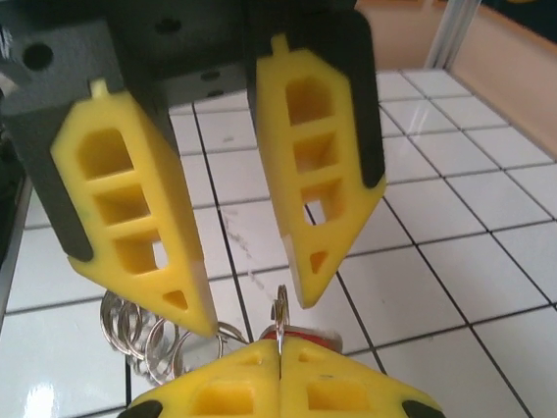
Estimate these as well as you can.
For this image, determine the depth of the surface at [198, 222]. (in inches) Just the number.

16.4

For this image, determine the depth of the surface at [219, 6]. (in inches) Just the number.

3.8

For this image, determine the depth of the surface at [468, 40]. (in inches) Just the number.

29.9

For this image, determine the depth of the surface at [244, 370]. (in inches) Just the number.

2.9

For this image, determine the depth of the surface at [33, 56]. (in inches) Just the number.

3.2

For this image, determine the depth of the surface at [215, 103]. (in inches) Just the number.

23.5

